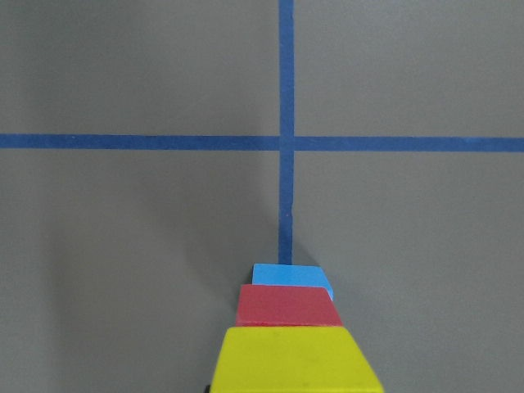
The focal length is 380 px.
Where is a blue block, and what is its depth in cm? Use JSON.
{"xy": [266, 274], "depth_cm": 25.0}
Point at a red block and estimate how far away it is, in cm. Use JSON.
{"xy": [264, 304], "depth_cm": 17.9}
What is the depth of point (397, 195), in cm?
26.4
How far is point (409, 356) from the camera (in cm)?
27.7
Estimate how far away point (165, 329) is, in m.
0.277
